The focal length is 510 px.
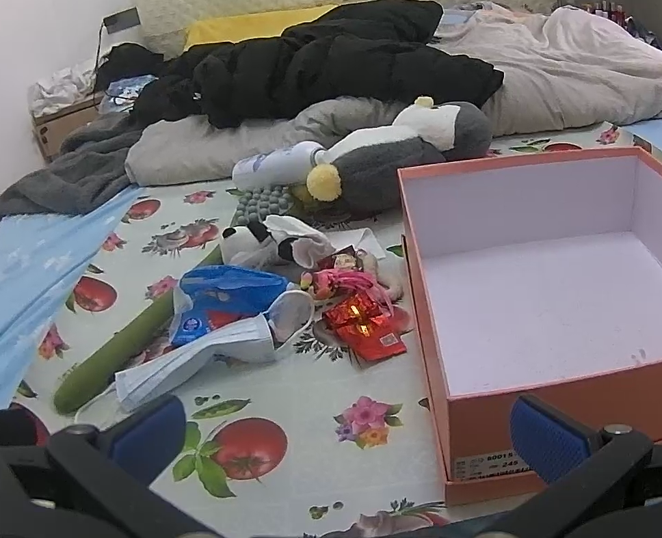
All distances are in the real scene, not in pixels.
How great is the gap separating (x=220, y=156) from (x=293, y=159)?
0.28 m

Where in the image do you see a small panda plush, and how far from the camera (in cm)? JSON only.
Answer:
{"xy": [265, 245], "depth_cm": 58.8}

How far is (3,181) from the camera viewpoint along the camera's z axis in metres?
1.65

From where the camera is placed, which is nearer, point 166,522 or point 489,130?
point 166,522

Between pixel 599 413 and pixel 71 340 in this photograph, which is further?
pixel 71 340

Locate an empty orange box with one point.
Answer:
(615, 361)

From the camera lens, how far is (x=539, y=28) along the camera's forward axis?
1.23 metres

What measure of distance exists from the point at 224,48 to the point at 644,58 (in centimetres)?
104.9

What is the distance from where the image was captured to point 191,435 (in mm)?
439

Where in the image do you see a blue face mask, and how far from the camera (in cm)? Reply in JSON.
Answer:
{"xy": [197, 358], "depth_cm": 49.2}

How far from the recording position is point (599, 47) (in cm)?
111.0

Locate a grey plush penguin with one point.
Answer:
[395, 156]

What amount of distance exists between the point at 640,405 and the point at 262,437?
309 millimetres

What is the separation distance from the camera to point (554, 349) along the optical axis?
445mm

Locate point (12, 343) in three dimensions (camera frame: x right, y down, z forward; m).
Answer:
(-0.438, 0.100, 0.594)

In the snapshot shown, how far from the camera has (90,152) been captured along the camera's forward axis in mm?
1091

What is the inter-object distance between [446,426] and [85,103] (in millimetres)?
1984

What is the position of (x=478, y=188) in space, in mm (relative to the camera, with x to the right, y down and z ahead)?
(168, -93, 561)

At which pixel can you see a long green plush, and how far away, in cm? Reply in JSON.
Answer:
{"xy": [114, 355], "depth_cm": 52.7}

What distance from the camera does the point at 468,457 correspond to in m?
0.30

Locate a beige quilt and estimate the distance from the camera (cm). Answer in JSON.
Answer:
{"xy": [580, 67], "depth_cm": 95.1}

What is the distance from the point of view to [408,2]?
1.11 metres
